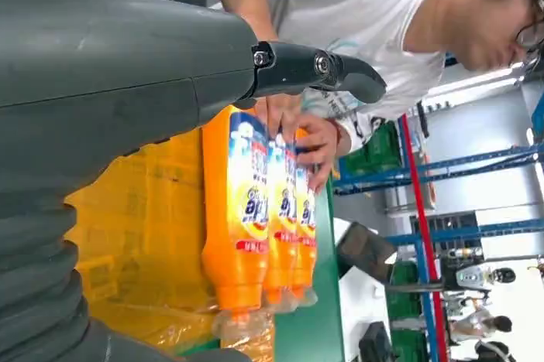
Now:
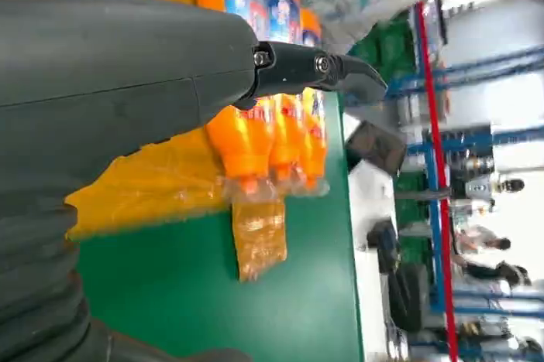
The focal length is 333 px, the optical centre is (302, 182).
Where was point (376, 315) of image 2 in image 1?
out of view
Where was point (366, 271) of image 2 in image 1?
out of view
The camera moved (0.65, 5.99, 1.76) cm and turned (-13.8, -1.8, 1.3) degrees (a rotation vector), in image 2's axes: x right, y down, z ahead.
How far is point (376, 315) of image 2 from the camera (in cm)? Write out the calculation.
In image 1: out of view, so can't triangulate
Depth by eye ≈ 88.0 cm
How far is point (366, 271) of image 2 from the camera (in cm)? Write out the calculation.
In image 1: out of view, so can't triangulate
Depth by eye ≈ 88.0 cm
